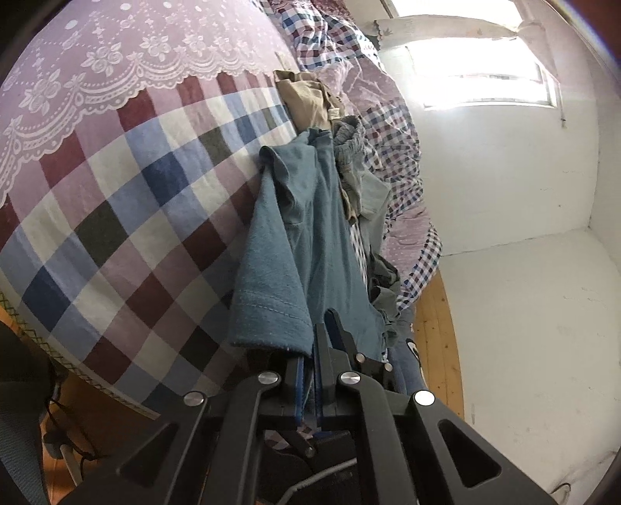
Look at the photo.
Euclidean distance the surface at (194, 285) to the surface at (504, 305) (mm): 1792
Euclidean distance the surface at (266, 387) to the surface at (442, 296) (mm): 1669
Euclidean distance the surface at (231, 200) to the surface at (393, 310) (mm): 752
the surface at (266, 387) range from camera (mm): 74
the surface at (442, 296) vs the surface at (194, 285) depth delta (mm): 1307
